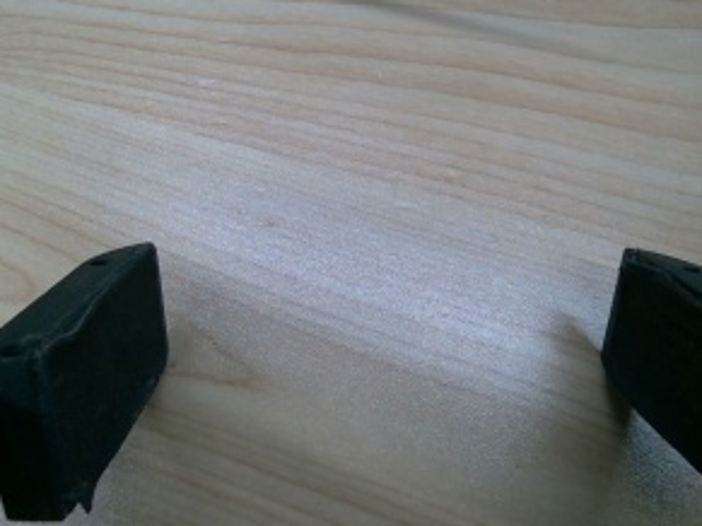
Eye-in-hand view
what depth is the spot at (268, 78) at
A: 225 mm
B: 131 mm
B
the depth at the spot at (331, 206)?
A: 424 mm
B: 221 mm
C: 115 mm
C
How far off is the spot at (88, 215) from whoever took this picture?
A: 113 mm
B: 382 mm
C: 208 mm
A
What distance is the spot at (112, 218) from the camera at?
A: 213 mm
B: 113 mm
B
in the picture how much farther away the spot at (150, 34) is than the spot at (203, 293)
A: 31 mm
B: 62 mm
A
What distance is the spot at (459, 343) from the camera at?
A: 62 mm
B: 102 mm
B
What is the direct line distance between the spot at (203, 293) and the spot at (331, 206)?
A: 33 mm
B: 51 mm
A
